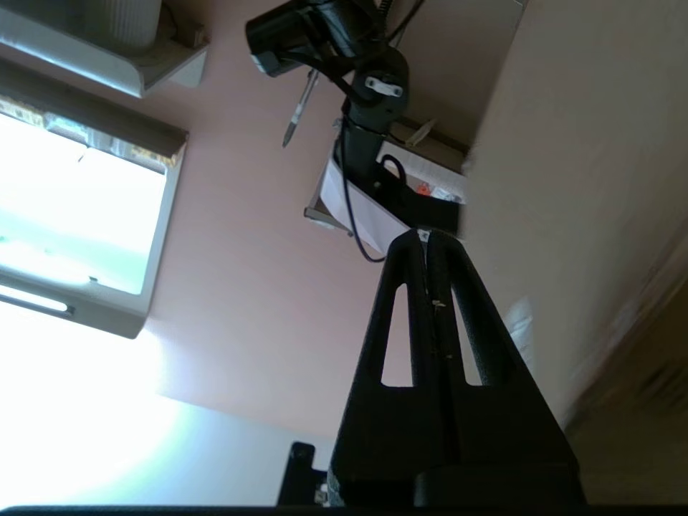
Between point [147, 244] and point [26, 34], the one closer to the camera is point [26, 34].
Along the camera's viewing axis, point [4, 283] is one hundred ninety-eight centimetres out.
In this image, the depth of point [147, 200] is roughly one hundred seventy-one centimetres.
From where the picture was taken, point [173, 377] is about two hundred twenty-two centimetres away.
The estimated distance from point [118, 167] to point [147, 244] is thirty-two centimetres.
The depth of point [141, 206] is one hundred seventy-three centimetres.
